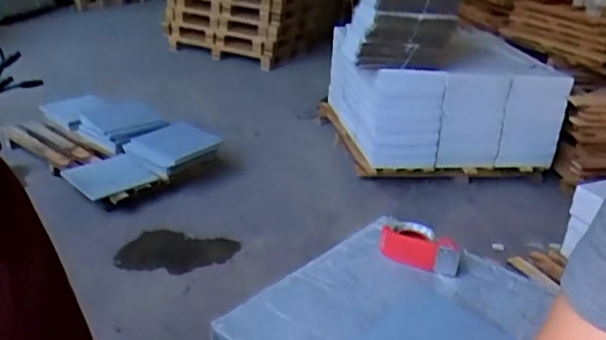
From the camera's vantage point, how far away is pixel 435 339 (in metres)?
0.849

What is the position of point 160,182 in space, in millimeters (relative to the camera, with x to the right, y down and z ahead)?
(-676, 57, 2606)

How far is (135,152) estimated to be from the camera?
2.786 m

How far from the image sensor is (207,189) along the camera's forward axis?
8.589 feet

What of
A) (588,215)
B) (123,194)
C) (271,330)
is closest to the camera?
(271,330)

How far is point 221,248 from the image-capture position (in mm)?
2173

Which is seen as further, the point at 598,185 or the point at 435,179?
the point at 435,179

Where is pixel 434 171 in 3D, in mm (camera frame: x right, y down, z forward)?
(694, 6, 2880)

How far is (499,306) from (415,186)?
1.921 m

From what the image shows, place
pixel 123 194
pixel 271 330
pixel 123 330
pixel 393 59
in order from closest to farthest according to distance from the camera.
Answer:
pixel 271 330 < pixel 123 330 < pixel 123 194 < pixel 393 59

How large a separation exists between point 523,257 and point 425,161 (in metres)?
0.755

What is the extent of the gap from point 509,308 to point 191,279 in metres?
1.285

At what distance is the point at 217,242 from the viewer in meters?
2.195

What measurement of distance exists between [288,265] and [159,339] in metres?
0.715

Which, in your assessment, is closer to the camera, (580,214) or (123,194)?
(580,214)

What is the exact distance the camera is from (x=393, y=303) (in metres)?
0.925

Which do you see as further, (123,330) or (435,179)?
(435,179)

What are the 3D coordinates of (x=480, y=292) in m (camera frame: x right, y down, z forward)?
(0.314, 0.217, 0.967)

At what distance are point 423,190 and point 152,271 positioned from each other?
4.786 feet

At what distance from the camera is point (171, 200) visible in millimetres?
2499

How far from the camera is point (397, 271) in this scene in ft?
3.356

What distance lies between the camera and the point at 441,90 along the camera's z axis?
2774 millimetres

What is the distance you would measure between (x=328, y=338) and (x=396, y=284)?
20.2 centimetres
